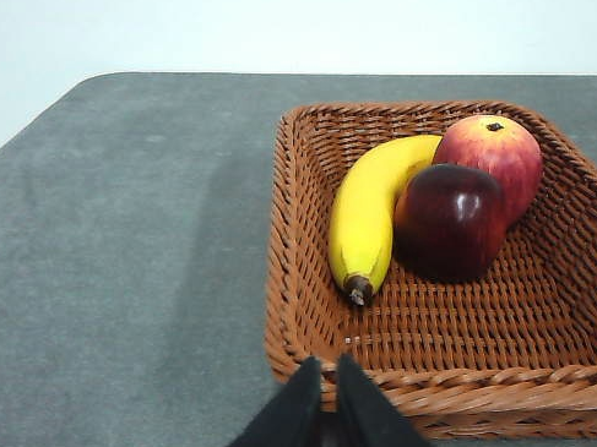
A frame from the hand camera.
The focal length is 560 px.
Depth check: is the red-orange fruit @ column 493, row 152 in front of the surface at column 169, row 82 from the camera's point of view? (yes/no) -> Yes
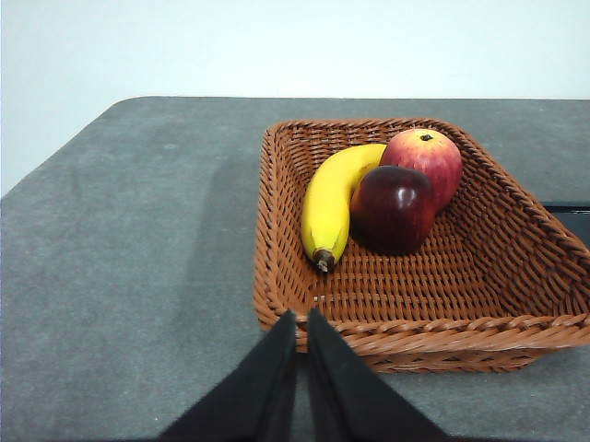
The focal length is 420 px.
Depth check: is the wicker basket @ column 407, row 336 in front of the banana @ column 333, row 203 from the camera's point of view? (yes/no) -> Yes
